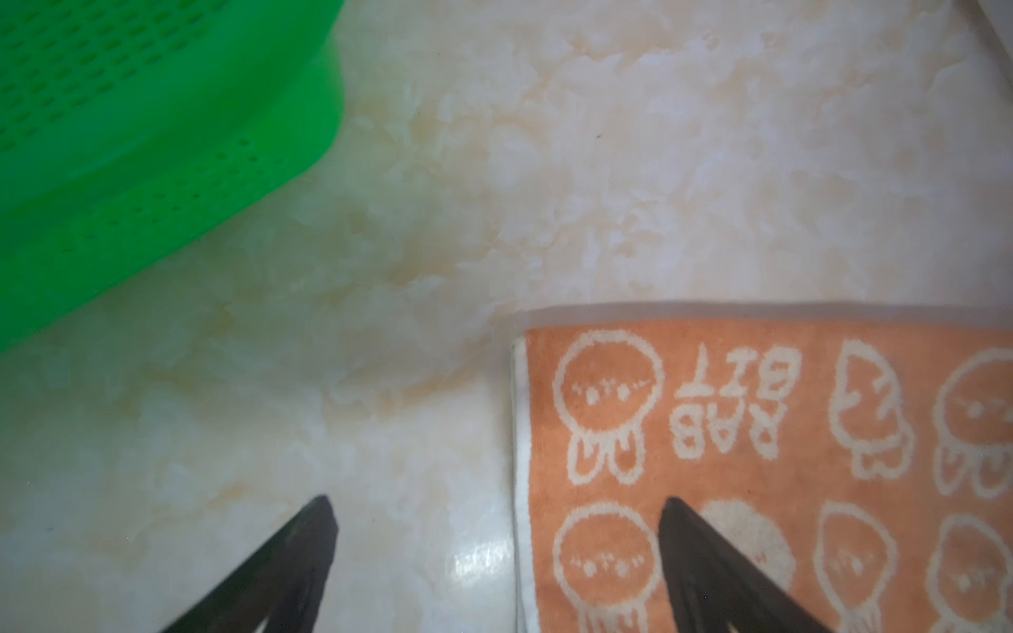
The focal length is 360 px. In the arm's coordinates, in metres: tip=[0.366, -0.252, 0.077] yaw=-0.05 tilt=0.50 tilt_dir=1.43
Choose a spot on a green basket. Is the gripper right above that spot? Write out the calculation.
Green basket: at (170, 106)
Spot straight below the gripper: (484, 437)
Gap right in the picture: about -0.061 m
Gap up in the picture: about 0.087 m
Picture right, in the arm's axes = (cos(yaw), sin(yaw)) = (cos(-0.05), sin(-0.05)) = (0.999, -0.050)
Picture up, in the arm's axes = (-sin(yaw), cos(yaw)) = (0.050, 0.999)
Move = gap right * picture right + gap up * picture up = -0.061 * (0.999, -0.050) + 0.087 * (0.050, 0.999) = (-0.057, 0.090) m
New position = tip + move = (0.366, -0.252) + (-0.057, 0.090) = (0.309, -0.162) m
Length of the move = sqrt((-0.057)^2 + 0.090^2) = 0.107 m
Lined up (within 0.02 m)? 0.107 >= 0.02, so no
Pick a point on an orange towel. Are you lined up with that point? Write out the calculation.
Orange towel: at (831, 436)
Spot straight below the gripper: (484, 437)
Gap right in the picture: about 0.160 m
Gap up in the picture: about 0.001 m
Picture right, in the arm's axes = (cos(yaw), sin(yaw)) = (cos(-0.05), sin(-0.05)) = (0.999, -0.050)
Picture up, in the arm's axes = (-sin(yaw), cos(yaw)) = (0.050, 0.999)
Move = gap right * picture right + gap up * picture up = 0.160 * (0.999, -0.050) + 0.001 * (0.050, 0.999) = (0.160, -0.007) m
New position = tip + move = (0.366, -0.252) + (0.160, -0.007) = (0.526, -0.259) m
Length of the move = sqrt(0.160^2 + (-0.007)^2) = 0.160 m
Lined up (within 0.02 m)? 0.160 >= 0.02, so no
